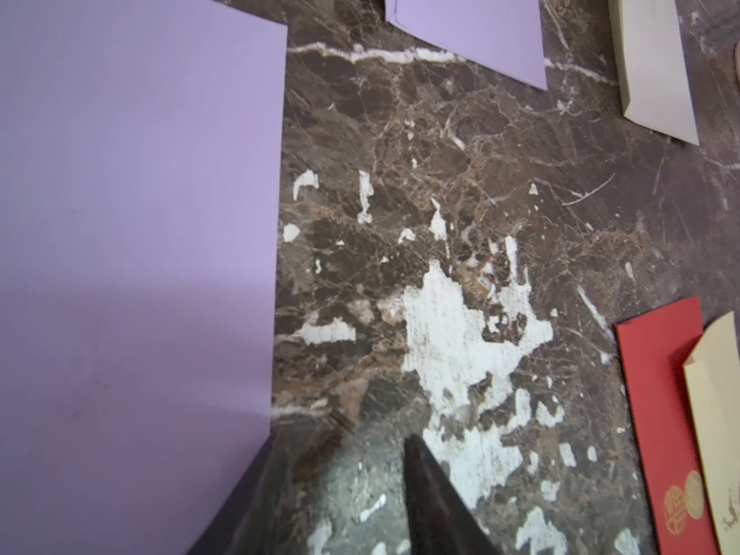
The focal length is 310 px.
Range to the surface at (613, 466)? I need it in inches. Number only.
7.2
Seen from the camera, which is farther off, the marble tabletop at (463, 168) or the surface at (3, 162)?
marble tabletop at (463, 168)
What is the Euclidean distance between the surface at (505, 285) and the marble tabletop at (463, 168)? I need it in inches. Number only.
2.2
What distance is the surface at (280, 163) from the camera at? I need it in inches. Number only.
4.2
